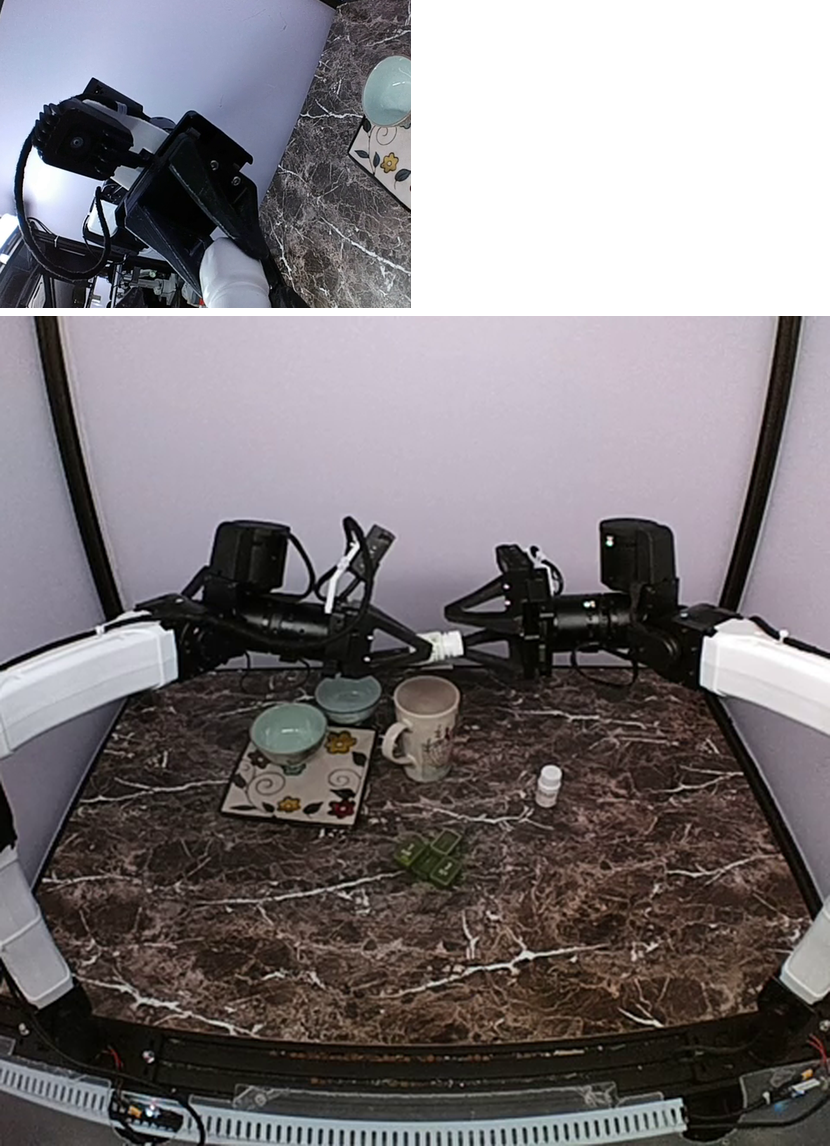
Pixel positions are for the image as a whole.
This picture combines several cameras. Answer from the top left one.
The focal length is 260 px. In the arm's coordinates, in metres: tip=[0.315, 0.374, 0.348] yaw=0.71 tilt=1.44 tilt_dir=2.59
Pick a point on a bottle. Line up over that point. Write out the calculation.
Bottle: at (236, 290)
Going straight down, the gripper lands at: (218, 301)
Offset right in the image ≈ 0.005 m
Offset up in the image ≈ 0.003 m
Image right, in the arm's axes = (cos(yaw), sin(yaw)) = (cos(0.71), sin(0.71)) = (0.758, 0.652)
Image up, in the arm's axes = (-sin(yaw), cos(yaw)) = (-0.652, 0.758)
Move = offset right × image right + offset up × image up = 0.005 × (0.758, 0.652) + 0.003 × (-0.652, 0.758) = (0.002, 0.006) m
Target = tip + move = (0.315, 0.374) + (0.002, 0.006) = (0.317, 0.380) m
Length of the move = √(0.002² + 0.006²) = 0.006 m
Lined up already (within 0.02 m)? 0.006 < 0.02, so yes
